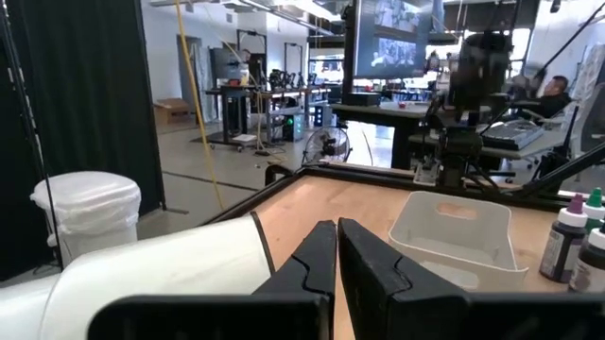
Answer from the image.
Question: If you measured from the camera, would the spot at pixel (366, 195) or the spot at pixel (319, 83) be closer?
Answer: spot at pixel (366, 195)

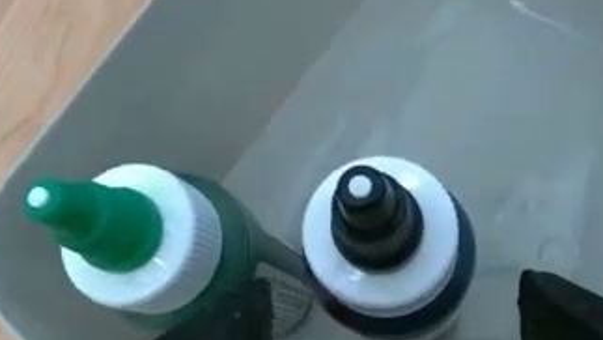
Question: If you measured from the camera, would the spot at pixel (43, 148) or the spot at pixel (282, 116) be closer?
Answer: spot at pixel (43, 148)

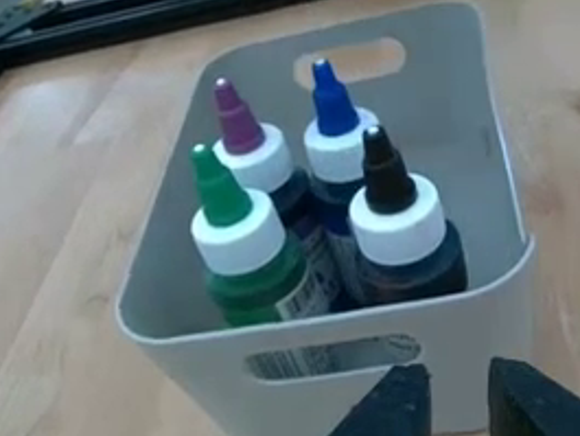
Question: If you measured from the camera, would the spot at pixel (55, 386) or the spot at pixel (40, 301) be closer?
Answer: spot at pixel (55, 386)

